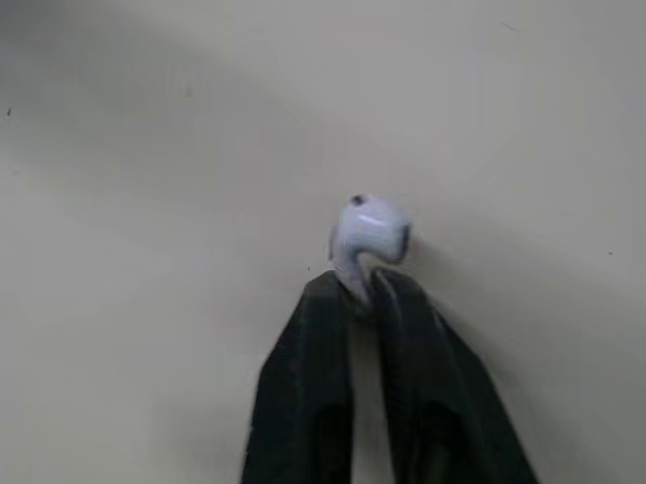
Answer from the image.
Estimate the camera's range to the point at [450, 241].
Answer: 9.3cm
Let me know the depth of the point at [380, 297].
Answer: 8.0cm
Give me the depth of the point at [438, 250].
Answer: 9.3cm
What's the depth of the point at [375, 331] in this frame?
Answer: 8.4cm
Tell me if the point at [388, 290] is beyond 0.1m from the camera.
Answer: no
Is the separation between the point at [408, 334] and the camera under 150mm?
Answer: yes
